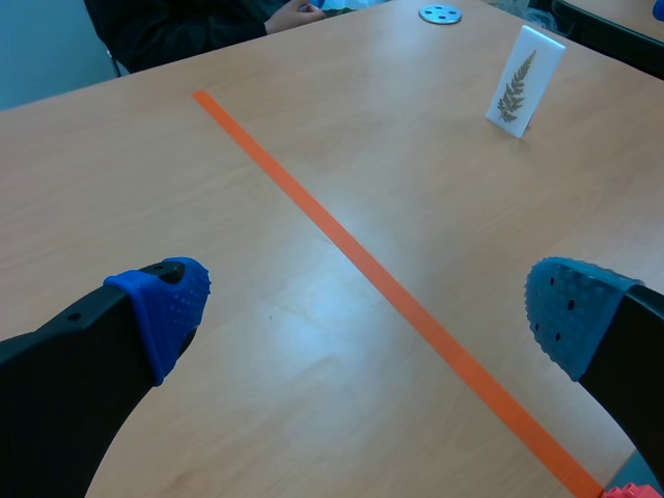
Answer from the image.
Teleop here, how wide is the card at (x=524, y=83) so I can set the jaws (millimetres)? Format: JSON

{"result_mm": 55}

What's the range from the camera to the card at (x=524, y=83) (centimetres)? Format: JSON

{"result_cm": 46.9}

